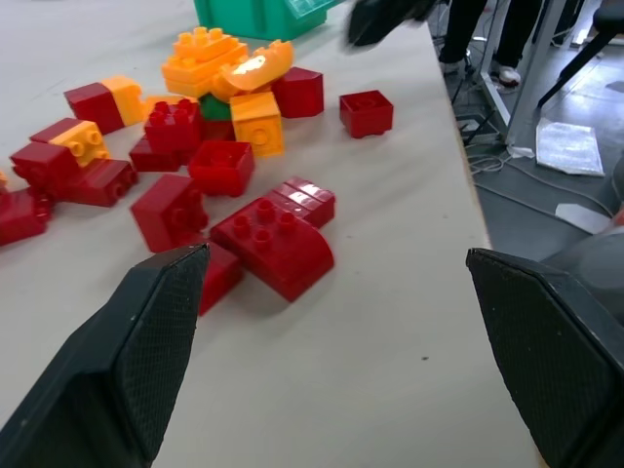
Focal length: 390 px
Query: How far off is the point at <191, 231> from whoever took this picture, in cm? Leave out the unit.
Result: 20.1
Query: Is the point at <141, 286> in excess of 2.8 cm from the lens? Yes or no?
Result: Yes
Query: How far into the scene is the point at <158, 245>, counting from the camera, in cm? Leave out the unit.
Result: 19.6
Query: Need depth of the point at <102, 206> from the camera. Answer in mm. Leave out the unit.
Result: 240
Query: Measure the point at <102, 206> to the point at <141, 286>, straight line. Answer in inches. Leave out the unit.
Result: 7.9
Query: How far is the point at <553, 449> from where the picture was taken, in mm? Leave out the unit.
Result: 67
